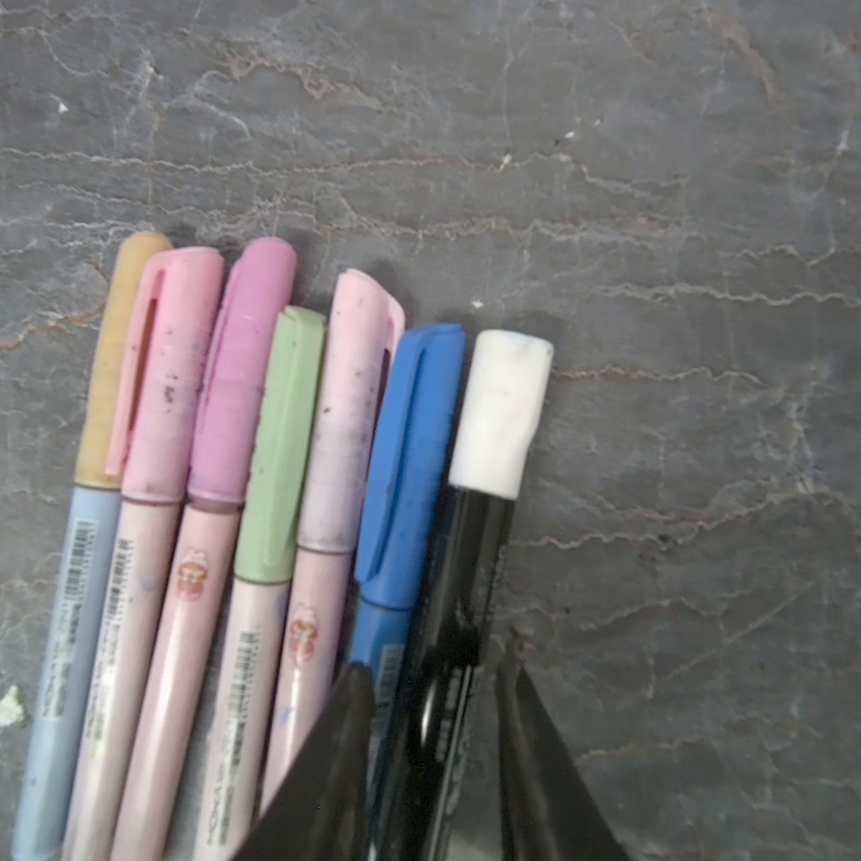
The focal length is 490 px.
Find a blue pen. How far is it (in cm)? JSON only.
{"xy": [401, 486], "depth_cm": 9.9}
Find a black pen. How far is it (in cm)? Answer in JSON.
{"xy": [511, 363], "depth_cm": 9.8}
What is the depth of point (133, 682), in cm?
11.1
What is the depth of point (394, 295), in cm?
12.0
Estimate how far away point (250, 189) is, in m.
0.130
